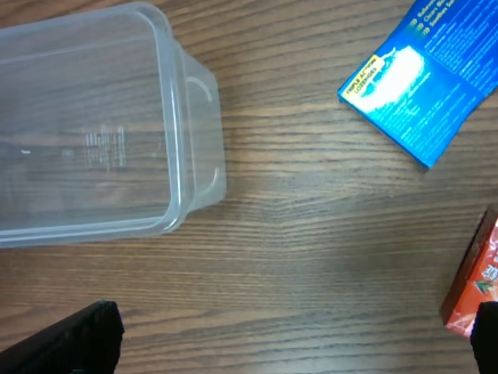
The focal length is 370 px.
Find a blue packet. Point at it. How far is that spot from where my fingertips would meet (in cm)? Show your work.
Where the fingertips would meet: pixel (291, 322), depth ~ 9.5 cm
Blue packet: pixel (466, 39), depth ~ 23.5 cm
Ahead = object depth - fingertip depth = 23.5 - 9.5 = 14.0 cm
Right of the fingertips ~ 11.2 cm
Down from the fingertips ~ -12.9 cm
Total distance = sqrt(ahead**2 + right**2 + down**2) = sqrt(14.0**2 + 11.2**2 + (-12.9)**2) = 22.1 cm
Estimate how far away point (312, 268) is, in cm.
29.1
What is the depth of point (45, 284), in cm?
34.4
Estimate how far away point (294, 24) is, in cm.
28.8
